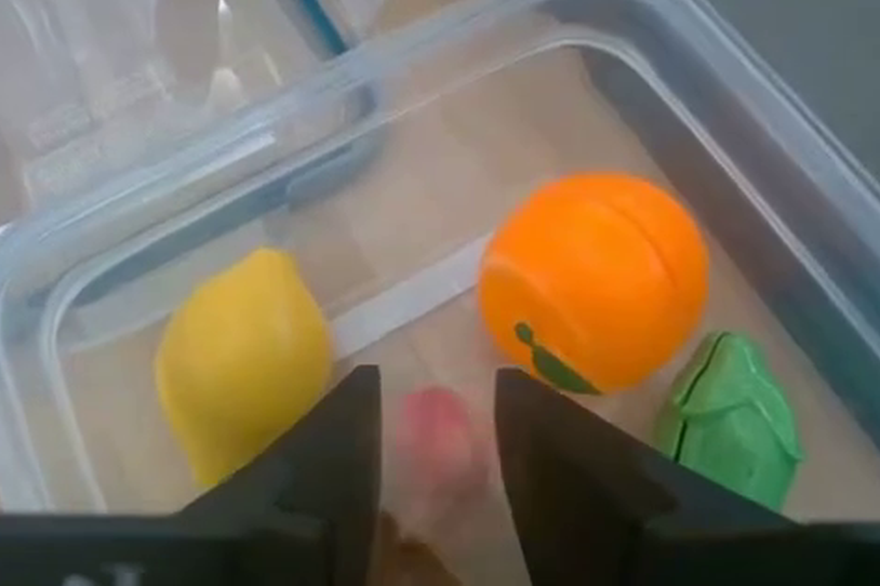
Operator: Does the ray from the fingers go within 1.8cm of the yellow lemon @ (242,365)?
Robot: No
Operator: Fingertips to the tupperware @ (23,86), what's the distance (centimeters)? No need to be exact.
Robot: 20cm
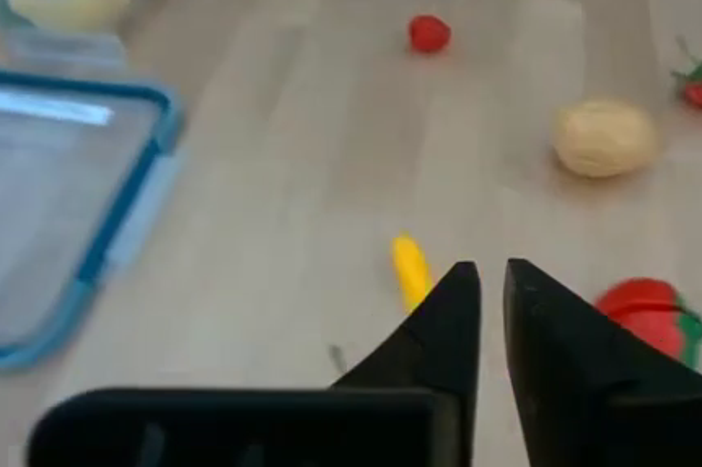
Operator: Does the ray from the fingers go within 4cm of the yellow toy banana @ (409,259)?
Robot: No
